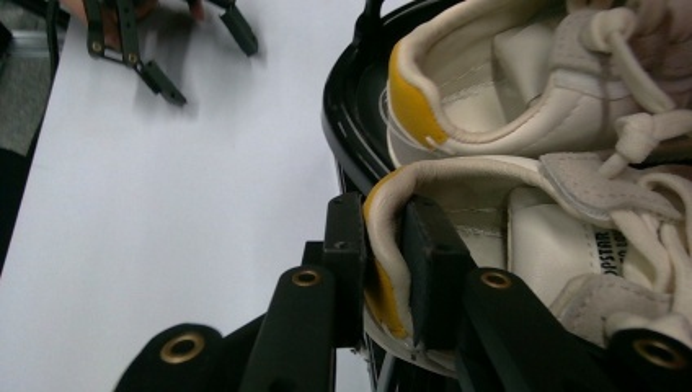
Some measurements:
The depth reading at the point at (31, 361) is 22.0cm.
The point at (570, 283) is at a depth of 9.3cm.
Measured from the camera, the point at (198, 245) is 25.8cm away.
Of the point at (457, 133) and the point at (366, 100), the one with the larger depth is the point at (366, 100).
